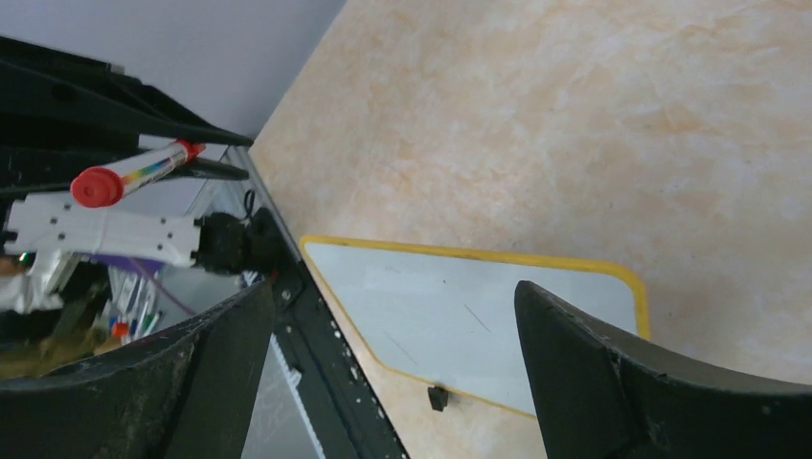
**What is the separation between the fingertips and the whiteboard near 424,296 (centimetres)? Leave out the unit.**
20.2

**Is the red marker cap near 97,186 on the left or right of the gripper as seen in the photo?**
left

